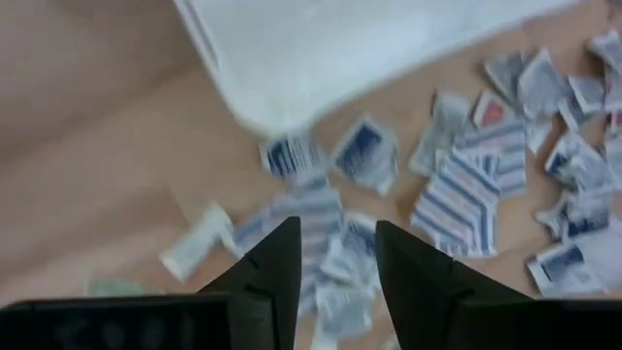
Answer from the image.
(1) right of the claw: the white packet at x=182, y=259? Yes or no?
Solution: no
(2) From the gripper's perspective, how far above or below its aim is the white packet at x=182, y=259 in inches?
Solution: down by 2.9
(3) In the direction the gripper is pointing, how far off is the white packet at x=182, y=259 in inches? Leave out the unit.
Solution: 3.6
